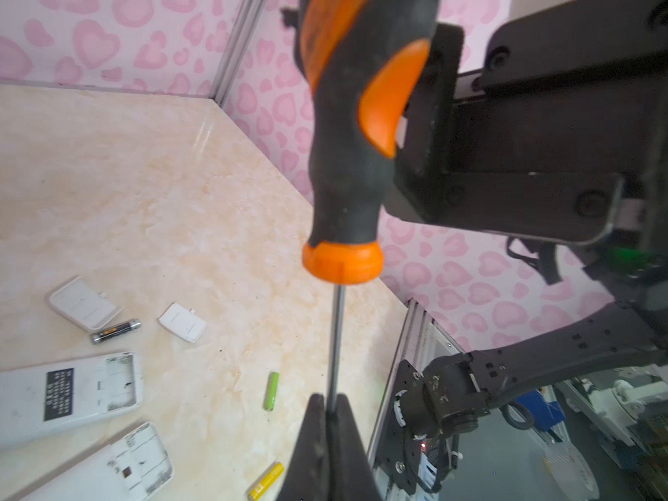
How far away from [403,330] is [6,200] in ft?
2.145

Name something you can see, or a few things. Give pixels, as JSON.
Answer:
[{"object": "screwdriver", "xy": [349, 174]}]

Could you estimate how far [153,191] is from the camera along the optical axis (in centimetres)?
43.1

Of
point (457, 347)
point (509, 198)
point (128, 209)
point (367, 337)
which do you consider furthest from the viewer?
point (457, 347)

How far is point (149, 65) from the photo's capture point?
0.561 m

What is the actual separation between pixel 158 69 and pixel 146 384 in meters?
0.599

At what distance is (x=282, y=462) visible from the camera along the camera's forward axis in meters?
0.321

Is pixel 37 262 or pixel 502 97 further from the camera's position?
pixel 37 262

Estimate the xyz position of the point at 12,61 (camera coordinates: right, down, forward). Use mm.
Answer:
(-474, -261, 399)

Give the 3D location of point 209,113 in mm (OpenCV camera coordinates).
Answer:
(-298, -305, 661)

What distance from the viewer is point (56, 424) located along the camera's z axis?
0.217 metres

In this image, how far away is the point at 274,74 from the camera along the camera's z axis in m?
0.690

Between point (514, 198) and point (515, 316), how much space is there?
70.3 centimetres

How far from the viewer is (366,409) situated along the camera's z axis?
1.449 feet

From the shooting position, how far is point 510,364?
379 millimetres

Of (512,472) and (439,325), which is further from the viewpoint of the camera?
(439,325)

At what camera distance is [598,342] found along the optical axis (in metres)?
0.342

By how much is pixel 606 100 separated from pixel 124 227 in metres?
0.458
